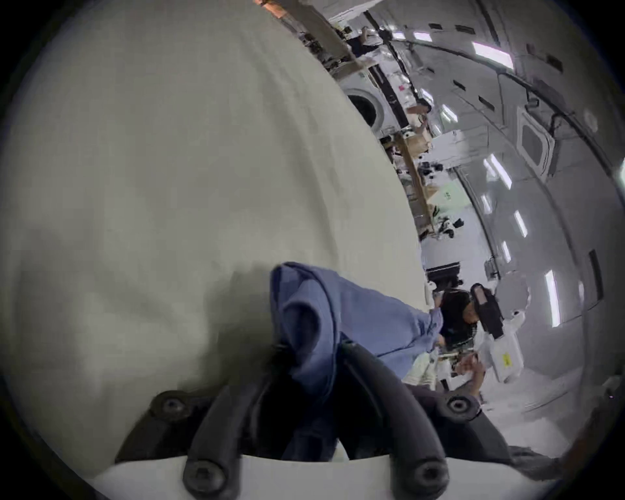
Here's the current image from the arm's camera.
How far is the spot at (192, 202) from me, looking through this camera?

It's roughly 77 millimeters from the lens.

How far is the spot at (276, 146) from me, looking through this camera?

It's roughly 140 millimeters from the lens.

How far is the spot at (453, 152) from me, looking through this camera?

It's roughly 4665 millimeters from the lens.

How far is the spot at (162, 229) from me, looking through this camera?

It's roughly 63 millimeters from the lens.

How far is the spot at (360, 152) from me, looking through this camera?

It's roughly 399 millimeters from the lens.

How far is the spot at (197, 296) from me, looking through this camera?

It's roughly 71 millimeters from the lens.

